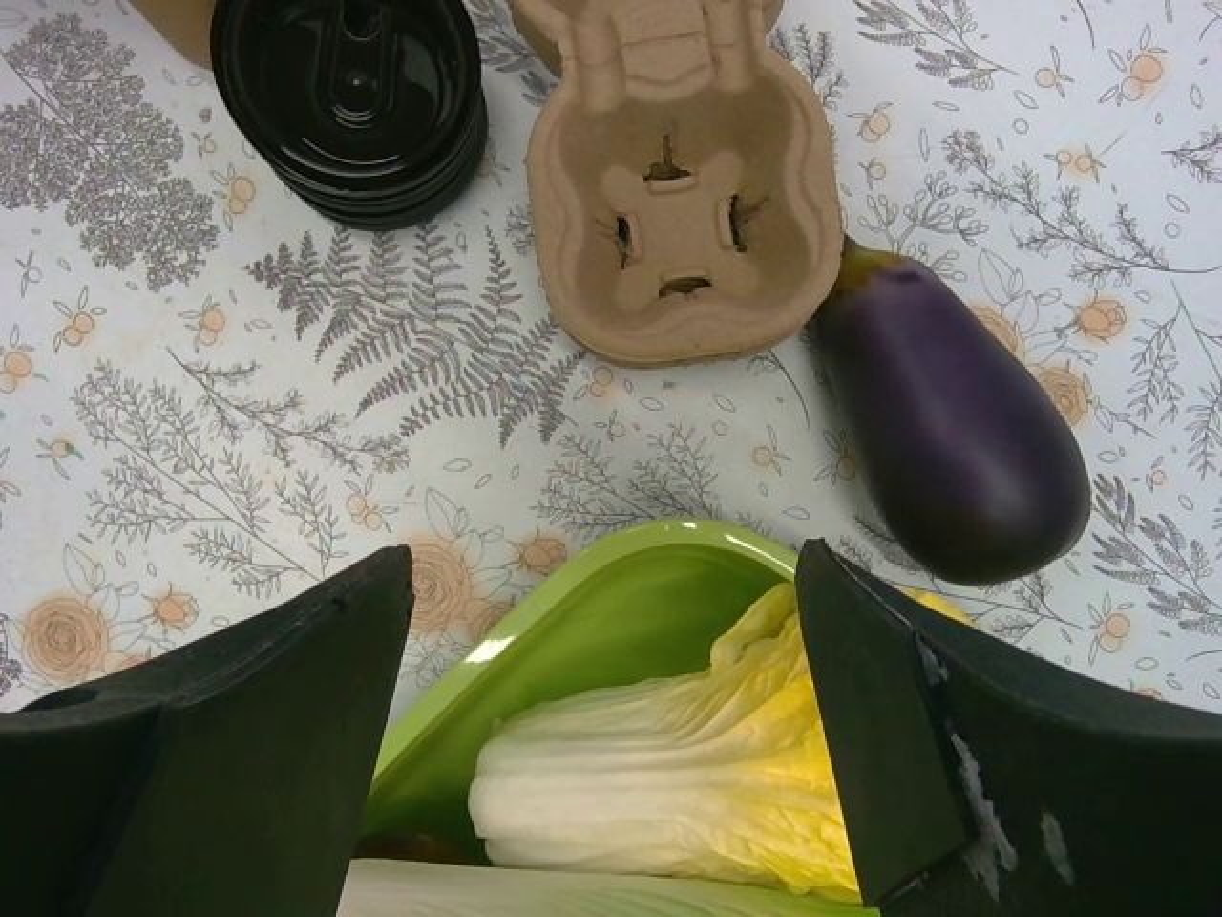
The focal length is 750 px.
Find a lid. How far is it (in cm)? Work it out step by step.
Location: (354, 94)
Edge pixels: (231, 114), (485, 114)
Size in pixels = 485 - 231 = 254 px
True size ≈ 8.7 cm
Depth = focal length · true size / size in pixels = 750 · 8.7 / 254 = 25.7 cm
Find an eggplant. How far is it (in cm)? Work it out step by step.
Location: (969, 457)
Edge pixels: (857, 462), (1014, 357)
Size in pixels = √((1014 - 857)² + (462 - 357)²) = 189 px
True size ≈ 6.7 cm
Depth = focal length · true size / size in pixels = 750 · 6.7 / 189 = 26.6 cm
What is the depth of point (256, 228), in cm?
33.4
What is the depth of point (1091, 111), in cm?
31.9
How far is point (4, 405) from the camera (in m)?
0.341
